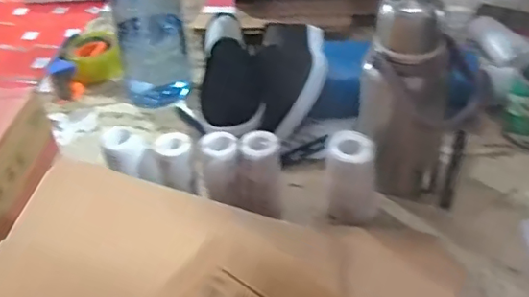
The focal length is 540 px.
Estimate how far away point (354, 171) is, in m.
0.582
